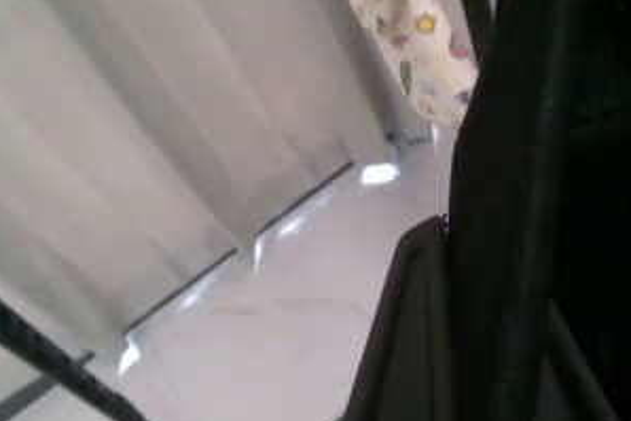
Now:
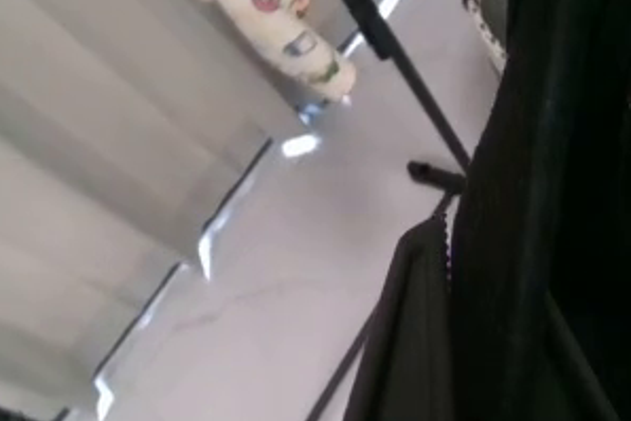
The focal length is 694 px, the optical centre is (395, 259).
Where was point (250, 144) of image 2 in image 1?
[334, 159]
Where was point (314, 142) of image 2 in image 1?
[393, 174]
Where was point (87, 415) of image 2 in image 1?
[109, 365]
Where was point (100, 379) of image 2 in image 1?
[131, 336]
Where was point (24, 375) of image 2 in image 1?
[64, 312]
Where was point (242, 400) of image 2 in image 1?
[259, 399]
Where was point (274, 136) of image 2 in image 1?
[357, 159]
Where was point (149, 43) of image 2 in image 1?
[275, 42]
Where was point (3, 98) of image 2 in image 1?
[132, 56]
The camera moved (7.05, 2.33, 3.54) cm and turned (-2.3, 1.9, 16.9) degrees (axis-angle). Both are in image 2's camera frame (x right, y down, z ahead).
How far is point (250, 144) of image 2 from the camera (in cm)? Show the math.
In image 1: (334, 159)
Lens distortion: small
Corrected for the turn = (334, 159) rotated by (2.3, -1.9, -16.9) degrees = (280, 156)
Shift in x = 280 - 250 = 30 px
Pixels from centre = 280 - 395 = -115 px
Depth = (focal length * move right - pixels from centre * move ahead) / shift = (694 * 7.05 - (-115) * 3.54) / 30 = (4892.7 - (-407.1)) / 30 = 5299.8 / 30 = 176.7 cm
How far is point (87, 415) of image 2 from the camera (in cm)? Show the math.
In image 1: (109, 365)
Lens distortion: small
Corrected for the turn = (109, 365) rotated by (2.3, -1.9, -16.9) degrees = (124, 420)
Shift in x = 124 - 87 = 37 px
Pixels from centre = 124 - 395 = -271 px
Depth = (focal length * move right - pixels from centre * move ahead) / shift = (694 * 7.05 - (-271) * 3.54) / 37 = (4892.7 - (-959.34)) / 37 = 5852.04 / 37 = 158.2 cm
